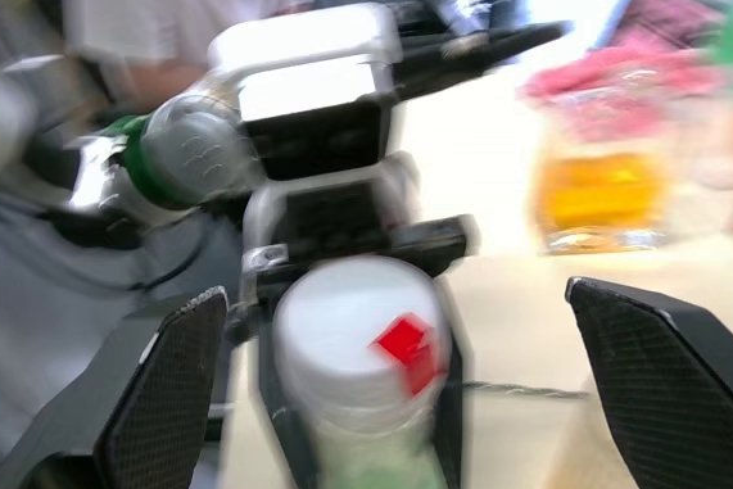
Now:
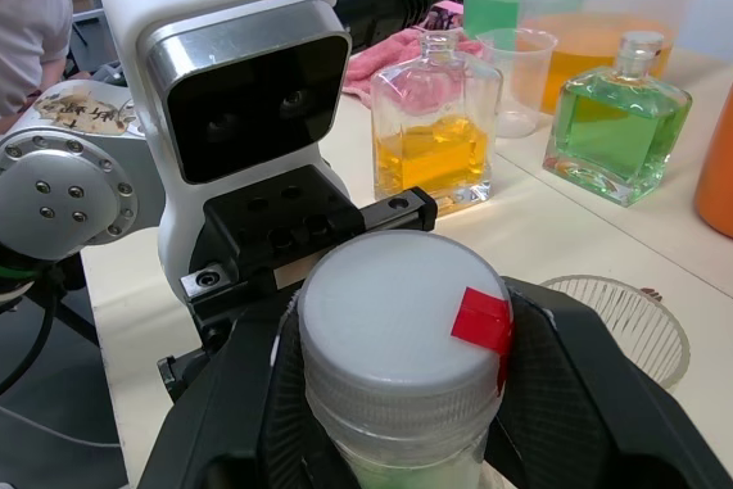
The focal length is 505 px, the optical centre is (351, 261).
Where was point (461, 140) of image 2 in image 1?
[632, 180]
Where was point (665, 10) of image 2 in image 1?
out of view
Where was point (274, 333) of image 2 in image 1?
on the gripper
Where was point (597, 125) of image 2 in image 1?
out of view
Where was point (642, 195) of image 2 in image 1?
out of view
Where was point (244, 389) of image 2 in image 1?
on the gripper
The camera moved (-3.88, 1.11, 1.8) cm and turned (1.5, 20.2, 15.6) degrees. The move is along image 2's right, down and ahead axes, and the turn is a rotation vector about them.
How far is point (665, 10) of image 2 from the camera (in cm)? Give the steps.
Same point in image 1: out of view, so can't triangulate
Depth by eye: about 49.9 cm
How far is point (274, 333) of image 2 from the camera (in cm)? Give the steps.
Same point in image 1: it moves with the camera, so can't triangulate
Depth by eye: about 7.7 cm
